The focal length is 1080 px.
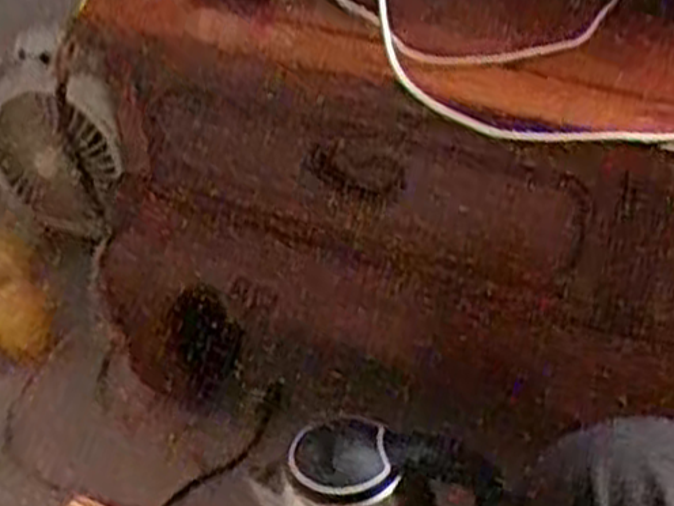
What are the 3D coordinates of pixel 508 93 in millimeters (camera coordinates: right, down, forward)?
(128, -119, 809)

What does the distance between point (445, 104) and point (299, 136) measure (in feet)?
0.579

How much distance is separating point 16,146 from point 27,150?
0.020 m

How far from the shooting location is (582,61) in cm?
75.8

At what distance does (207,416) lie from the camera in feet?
3.715

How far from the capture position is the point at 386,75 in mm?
840

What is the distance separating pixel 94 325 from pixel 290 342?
24.6 centimetres

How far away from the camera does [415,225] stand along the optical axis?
0.876 metres

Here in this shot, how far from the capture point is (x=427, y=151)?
2.735ft

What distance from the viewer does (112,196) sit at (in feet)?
3.619

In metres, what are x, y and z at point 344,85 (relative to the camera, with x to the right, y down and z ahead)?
(0.007, -0.135, 0.886)

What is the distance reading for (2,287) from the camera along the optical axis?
1217mm

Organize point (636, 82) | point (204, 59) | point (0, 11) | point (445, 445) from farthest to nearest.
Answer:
point (0, 11)
point (204, 59)
point (445, 445)
point (636, 82)

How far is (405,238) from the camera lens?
888mm

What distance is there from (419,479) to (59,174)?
67.9cm

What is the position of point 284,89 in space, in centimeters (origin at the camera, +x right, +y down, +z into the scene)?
(-4.4, -13.8, 93.7)

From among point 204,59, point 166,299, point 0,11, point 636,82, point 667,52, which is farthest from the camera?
point 0,11

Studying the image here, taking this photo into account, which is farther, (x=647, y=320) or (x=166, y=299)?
(x=166, y=299)

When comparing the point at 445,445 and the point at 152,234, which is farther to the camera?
the point at 152,234

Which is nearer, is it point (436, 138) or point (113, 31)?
point (436, 138)

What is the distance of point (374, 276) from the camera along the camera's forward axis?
0.931m

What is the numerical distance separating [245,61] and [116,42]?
146 mm

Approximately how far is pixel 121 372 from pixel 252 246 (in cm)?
25.6
